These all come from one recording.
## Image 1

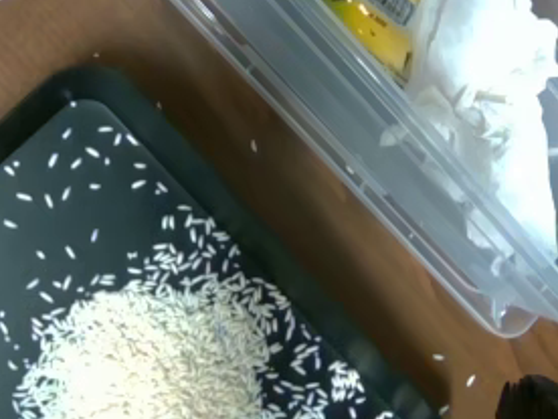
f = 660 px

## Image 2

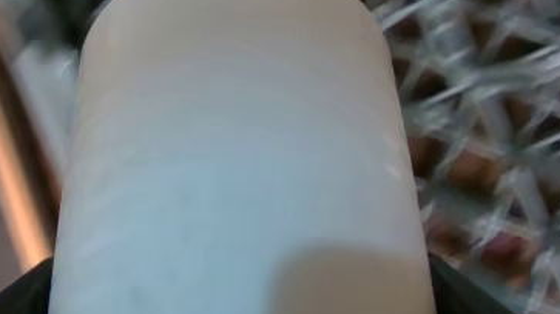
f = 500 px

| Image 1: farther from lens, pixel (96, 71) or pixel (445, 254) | pixel (445, 254) |
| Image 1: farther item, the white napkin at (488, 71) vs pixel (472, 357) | pixel (472, 357) |
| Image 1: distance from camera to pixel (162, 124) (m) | 0.306 |
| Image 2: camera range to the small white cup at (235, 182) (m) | 0.071 |
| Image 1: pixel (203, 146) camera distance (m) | 0.318 |
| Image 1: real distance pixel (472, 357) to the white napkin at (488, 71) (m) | 0.157 |
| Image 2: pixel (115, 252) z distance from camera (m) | 0.070 |
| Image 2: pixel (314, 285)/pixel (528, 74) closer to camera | pixel (314, 285) |
